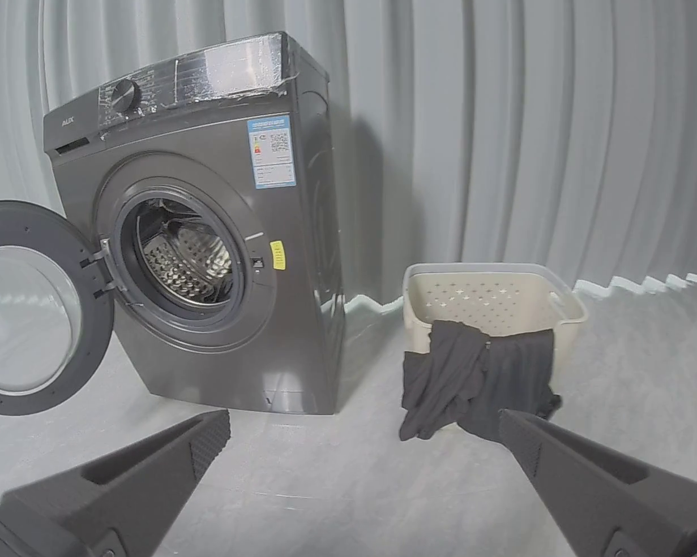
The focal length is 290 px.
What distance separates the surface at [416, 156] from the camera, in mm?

around 970mm

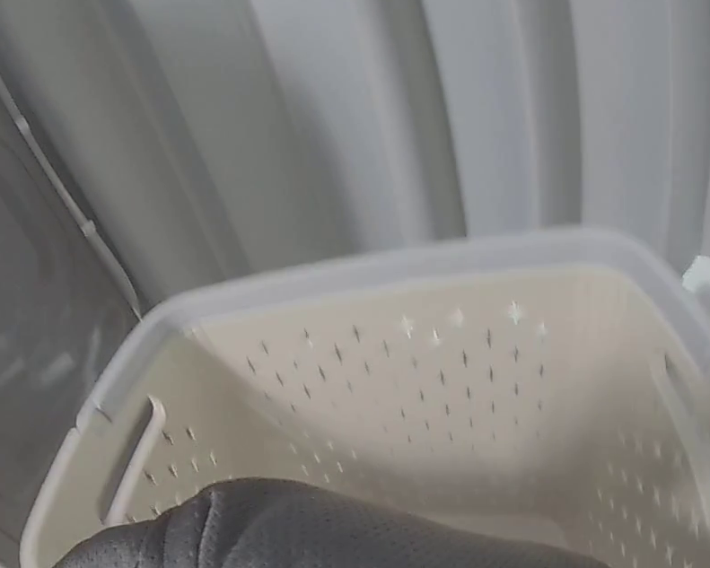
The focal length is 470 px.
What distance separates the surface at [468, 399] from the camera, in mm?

around 374mm

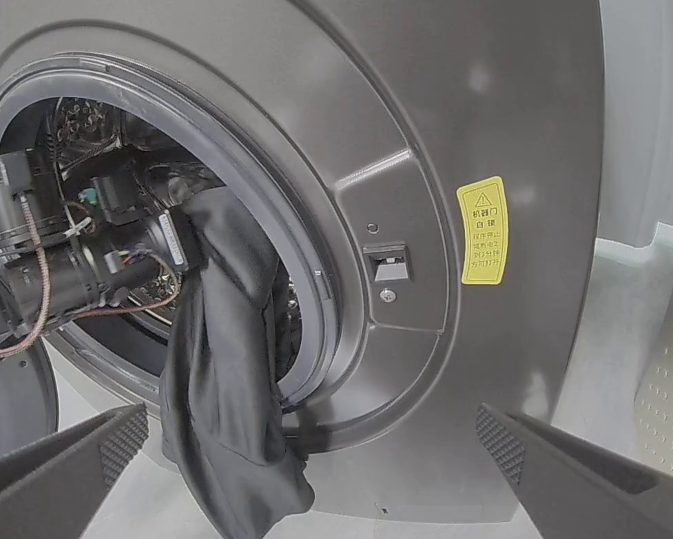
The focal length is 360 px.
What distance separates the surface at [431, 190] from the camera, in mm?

around 147mm

